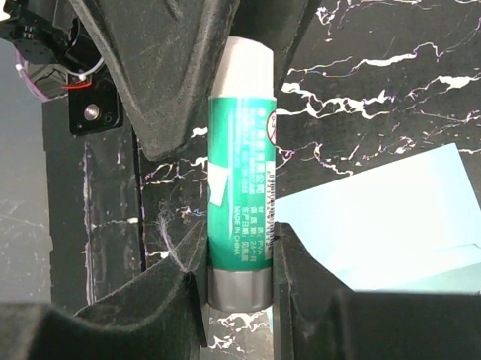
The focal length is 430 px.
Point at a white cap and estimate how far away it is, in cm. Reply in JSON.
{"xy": [246, 66], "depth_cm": 11.6}
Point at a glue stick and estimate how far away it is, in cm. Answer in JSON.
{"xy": [243, 104], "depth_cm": 11.5}
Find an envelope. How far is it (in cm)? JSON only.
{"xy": [389, 225], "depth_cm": 40.5}
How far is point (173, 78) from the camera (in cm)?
10.7
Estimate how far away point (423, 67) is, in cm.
42.0
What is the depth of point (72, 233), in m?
0.500
